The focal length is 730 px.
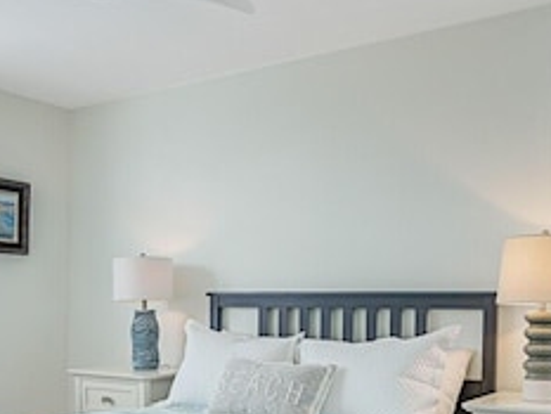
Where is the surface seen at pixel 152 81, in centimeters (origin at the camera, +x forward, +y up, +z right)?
(494, 77, -78)

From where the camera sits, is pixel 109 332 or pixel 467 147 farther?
pixel 109 332

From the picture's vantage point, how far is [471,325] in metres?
3.54

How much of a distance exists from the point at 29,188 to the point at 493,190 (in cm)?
324

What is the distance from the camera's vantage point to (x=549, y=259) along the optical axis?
302 centimetres

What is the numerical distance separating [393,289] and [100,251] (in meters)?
2.37

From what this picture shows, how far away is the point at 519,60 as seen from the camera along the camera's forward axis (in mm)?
3643

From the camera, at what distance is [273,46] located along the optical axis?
167 inches

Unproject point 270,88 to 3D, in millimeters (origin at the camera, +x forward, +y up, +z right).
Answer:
(4534, 674, -20)

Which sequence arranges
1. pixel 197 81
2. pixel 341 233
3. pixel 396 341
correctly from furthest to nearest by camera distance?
1. pixel 197 81
2. pixel 341 233
3. pixel 396 341

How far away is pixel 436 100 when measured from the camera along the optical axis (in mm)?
3870

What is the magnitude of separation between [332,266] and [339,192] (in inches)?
16.2

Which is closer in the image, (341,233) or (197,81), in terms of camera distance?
(341,233)

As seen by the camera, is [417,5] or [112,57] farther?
[112,57]

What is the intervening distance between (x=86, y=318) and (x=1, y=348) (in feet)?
2.07

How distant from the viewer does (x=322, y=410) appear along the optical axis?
10.4 ft

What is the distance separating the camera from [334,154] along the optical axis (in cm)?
420

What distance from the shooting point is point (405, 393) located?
3.06 meters

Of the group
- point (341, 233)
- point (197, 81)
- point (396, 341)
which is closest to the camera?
point (396, 341)

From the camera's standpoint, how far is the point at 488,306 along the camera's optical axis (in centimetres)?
347

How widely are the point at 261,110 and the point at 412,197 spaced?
1.18m

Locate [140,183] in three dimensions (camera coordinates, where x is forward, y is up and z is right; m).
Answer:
(5.10, 0.13, -0.91)

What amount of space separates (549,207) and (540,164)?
21 cm
